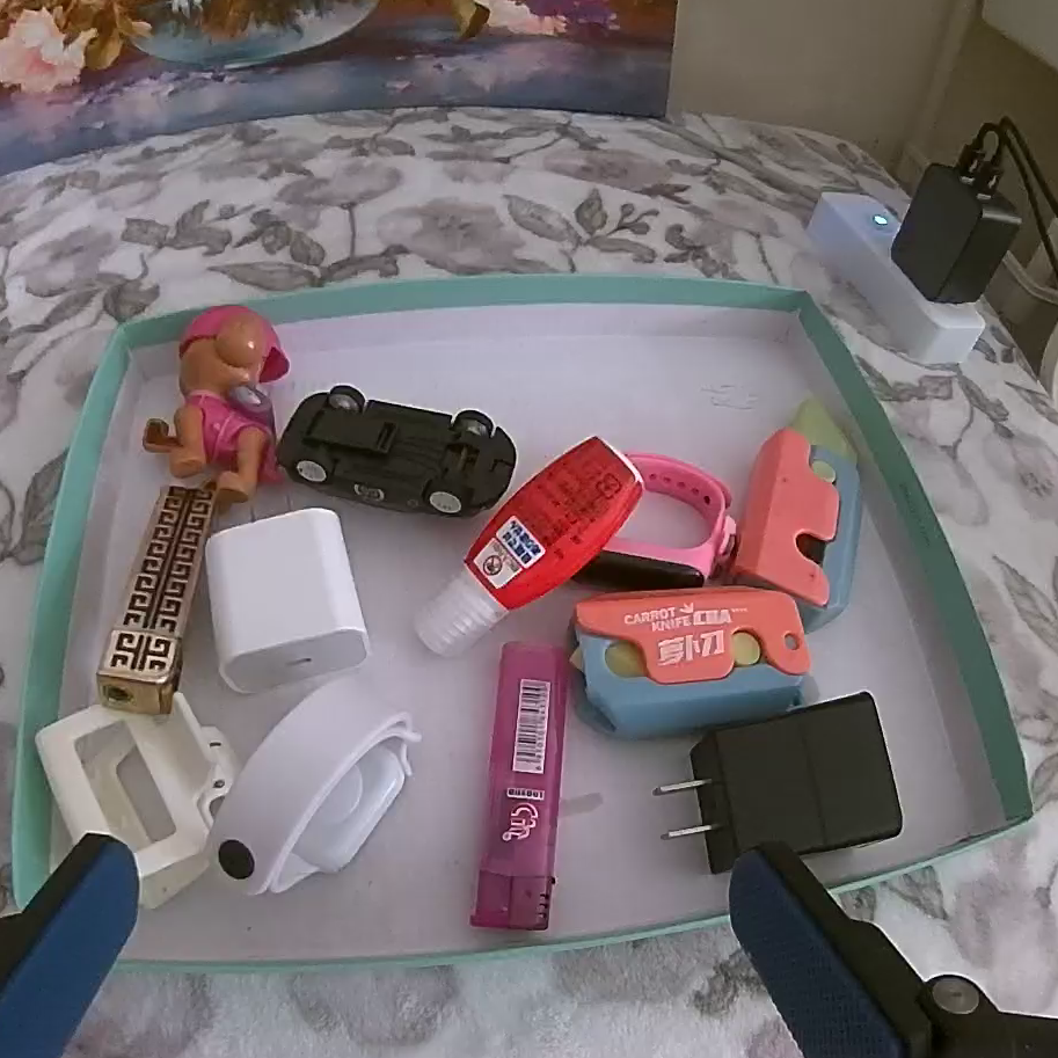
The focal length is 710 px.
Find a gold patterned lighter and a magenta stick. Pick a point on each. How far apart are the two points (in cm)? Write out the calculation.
Gold patterned lighter: pixel (155, 604), depth ~ 18.7 cm
Magenta stick: pixel (526, 789), depth ~ 18.1 cm
Difference in the image plane ~ 11.2 cm
Depth difference = 18.7 - 18.1 = 0.6 cm
Total distance = sqrt(difference in the image plane**2 + depth difference**2) = sqrt(11.2**2 + 0.6**2) = 11.2 cm
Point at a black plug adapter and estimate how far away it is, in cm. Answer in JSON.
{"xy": [804, 783], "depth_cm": 16.2}
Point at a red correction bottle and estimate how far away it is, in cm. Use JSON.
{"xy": [538, 540], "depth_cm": 18.7}
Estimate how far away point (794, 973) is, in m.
0.080
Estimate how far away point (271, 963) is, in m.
0.160
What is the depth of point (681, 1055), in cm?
15.8
